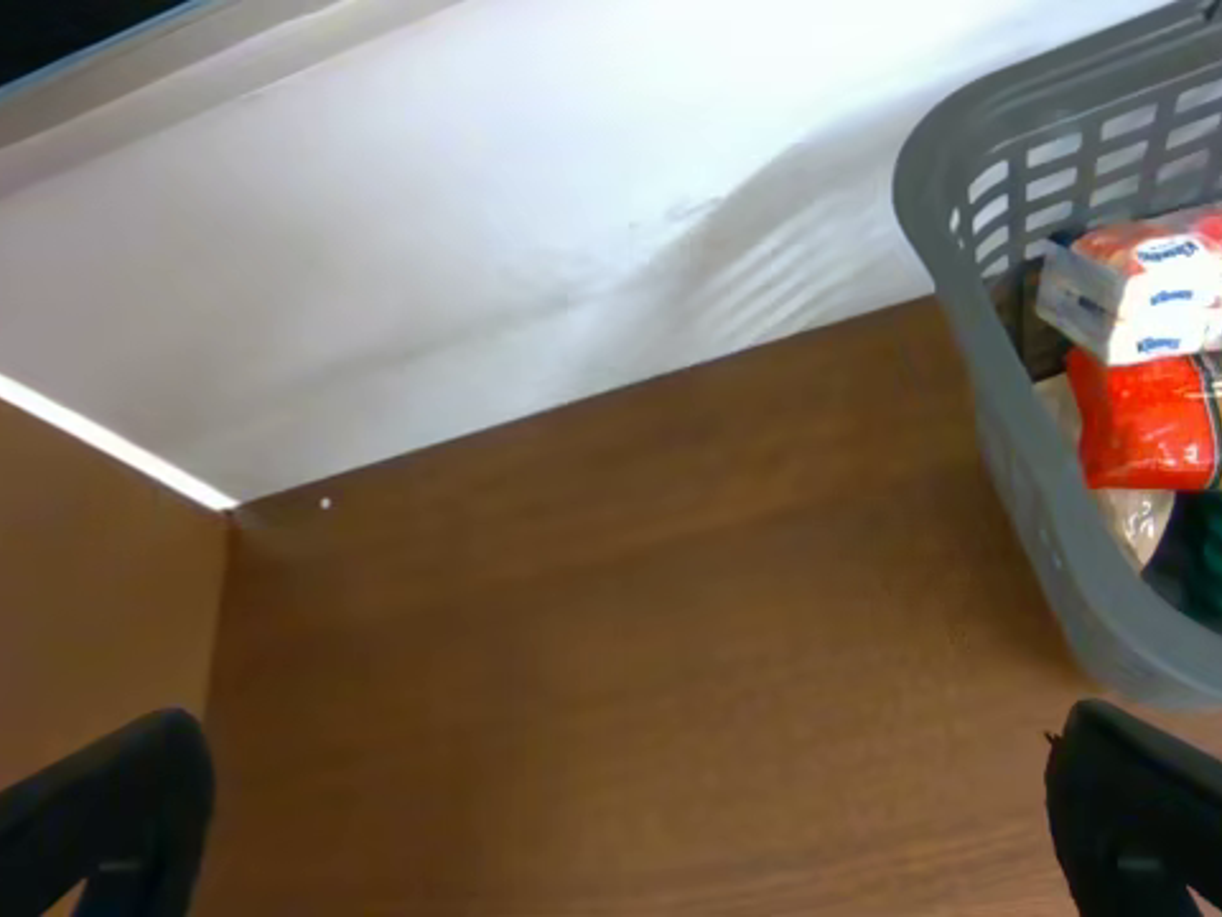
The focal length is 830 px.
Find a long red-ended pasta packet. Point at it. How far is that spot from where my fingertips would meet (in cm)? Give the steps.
Where the fingertips would meet: pixel (644, 752), depth ≈ 9.5 cm
Long red-ended pasta packet: pixel (1200, 421), depth ≈ 41.8 cm
Forward = object depth − fingertip depth = 41.8 − 9.5 = 32.3 cm
Right of the fingertips ≈ 28.0 cm
Down from the fingertips ≈ -5.3 cm
Distance = √(forward² + right² + down²) = √(32.3² + 28.0² + (-5.3)²) = 43.1 cm
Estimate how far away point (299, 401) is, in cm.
68.9
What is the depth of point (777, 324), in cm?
68.4
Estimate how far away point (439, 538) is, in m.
0.720
